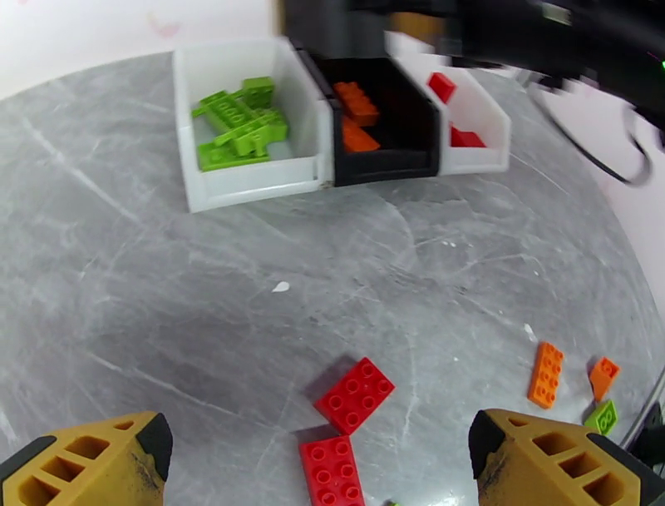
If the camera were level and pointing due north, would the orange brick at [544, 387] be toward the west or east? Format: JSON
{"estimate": "east"}
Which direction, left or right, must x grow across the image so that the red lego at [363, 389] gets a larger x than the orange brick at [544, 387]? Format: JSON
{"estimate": "left"}
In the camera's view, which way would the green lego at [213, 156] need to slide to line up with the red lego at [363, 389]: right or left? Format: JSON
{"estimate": "right"}
